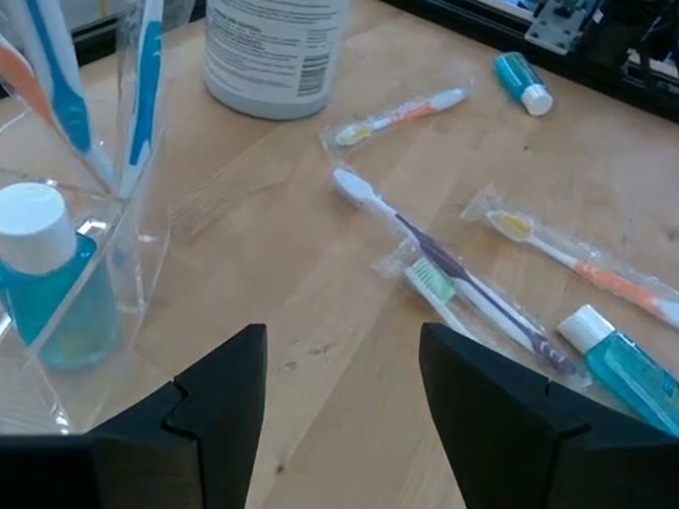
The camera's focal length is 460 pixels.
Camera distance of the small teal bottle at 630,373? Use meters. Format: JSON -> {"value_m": 0.238}
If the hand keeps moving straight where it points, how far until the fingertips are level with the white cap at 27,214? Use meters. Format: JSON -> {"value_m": 0.042}
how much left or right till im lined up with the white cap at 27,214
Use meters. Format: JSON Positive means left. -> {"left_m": 0.095}
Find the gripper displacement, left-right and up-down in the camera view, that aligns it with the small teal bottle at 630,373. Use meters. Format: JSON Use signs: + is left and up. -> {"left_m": -0.163, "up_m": -0.082}
